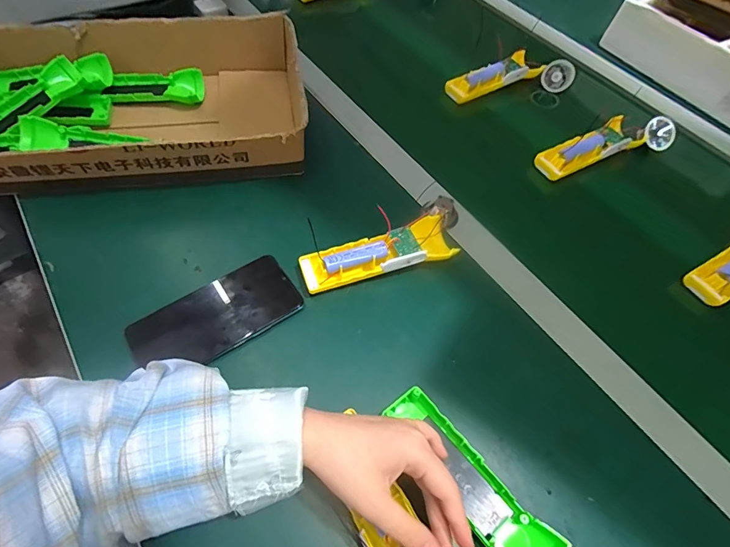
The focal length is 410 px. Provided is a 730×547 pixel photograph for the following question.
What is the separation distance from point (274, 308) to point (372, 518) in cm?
20.8

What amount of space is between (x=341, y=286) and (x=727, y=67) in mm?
661

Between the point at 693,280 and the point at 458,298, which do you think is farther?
the point at 693,280

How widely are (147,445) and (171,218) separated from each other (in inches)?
10.47

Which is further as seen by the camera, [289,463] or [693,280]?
[693,280]

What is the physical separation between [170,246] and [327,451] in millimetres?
289

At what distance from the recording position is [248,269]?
42.0 centimetres

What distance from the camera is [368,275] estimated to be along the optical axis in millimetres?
428

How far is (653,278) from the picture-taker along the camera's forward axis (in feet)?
1.679

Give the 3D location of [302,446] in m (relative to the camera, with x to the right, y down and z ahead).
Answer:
(-0.042, 0.114, 0.268)

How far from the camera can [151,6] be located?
2.063ft

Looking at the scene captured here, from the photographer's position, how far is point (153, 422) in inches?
10.62

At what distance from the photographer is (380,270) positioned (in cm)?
42.7

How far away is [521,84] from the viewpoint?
2.276 feet

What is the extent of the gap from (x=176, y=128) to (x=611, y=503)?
621 millimetres

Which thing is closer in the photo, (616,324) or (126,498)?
(126,498)

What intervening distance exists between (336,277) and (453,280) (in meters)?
0.123

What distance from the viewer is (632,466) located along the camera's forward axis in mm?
363

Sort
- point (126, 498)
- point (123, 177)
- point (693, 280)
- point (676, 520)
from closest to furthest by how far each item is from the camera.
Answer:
point (126, 498) < point (676, 520) < point (123, 177) < point (693, 280)

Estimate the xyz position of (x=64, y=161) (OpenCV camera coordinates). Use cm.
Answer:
(-31.6, -11.8, 40.3)

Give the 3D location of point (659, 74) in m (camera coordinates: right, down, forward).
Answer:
(0.477, -0.326, 0.721)

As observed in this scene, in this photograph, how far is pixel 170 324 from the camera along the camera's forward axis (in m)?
0.378

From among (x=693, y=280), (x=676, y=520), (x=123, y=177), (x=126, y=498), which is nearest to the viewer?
(x=126, y=498)
